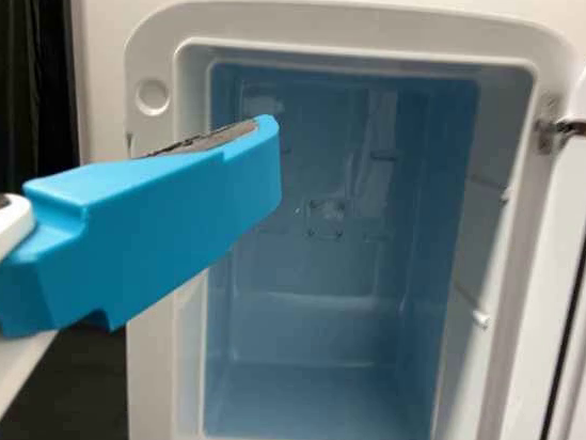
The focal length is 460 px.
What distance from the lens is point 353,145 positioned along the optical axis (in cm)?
47.6

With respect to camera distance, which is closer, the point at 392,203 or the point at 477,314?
the point at 477,314

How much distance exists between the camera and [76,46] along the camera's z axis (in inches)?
42.73

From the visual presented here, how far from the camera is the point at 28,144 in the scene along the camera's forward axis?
114.8cm

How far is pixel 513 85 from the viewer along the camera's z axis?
28.7cm

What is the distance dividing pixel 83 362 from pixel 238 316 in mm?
216

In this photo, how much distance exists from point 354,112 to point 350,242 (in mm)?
137

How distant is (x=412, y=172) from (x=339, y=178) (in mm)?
75

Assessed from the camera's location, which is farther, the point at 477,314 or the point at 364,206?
the point at 364,206

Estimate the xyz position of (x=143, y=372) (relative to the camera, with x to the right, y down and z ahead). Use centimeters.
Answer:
(-9.9, 10.1, 31.5)

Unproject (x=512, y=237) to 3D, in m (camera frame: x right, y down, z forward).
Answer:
(0.136, 0.011, 0.286)

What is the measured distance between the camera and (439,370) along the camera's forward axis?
15.53 inches

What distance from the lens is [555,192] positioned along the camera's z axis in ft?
0.868

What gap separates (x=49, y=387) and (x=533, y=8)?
1114mm

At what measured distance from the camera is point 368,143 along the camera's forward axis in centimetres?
47.5

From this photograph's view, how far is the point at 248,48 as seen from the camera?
0.884ft

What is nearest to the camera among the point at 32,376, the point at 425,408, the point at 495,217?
the point at 495,217

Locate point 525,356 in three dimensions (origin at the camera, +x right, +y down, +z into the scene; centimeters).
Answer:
(14.5, 8.5, 28.8)

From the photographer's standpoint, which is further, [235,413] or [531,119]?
[235,413]

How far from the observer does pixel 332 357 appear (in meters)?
0.529

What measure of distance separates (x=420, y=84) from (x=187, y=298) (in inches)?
11.67

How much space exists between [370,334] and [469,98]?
0.924 feet

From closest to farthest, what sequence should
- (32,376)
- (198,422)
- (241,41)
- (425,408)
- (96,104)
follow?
(241,41), (198,422), (425,408), (32,376), (96,104)
